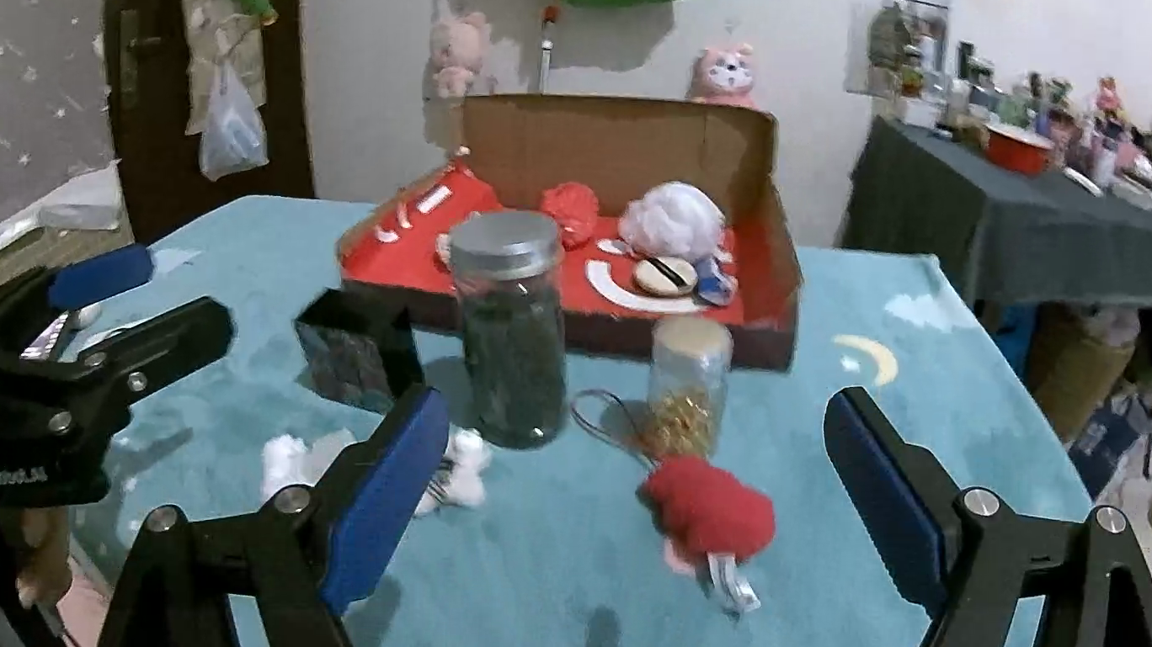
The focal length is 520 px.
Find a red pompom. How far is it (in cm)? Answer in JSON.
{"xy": [569, 204], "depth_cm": 50.0}
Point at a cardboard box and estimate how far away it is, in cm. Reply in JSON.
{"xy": [527, 144], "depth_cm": 57.0}
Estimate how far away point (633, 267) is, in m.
0.480
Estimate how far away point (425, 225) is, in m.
0.486
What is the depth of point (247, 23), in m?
1.108
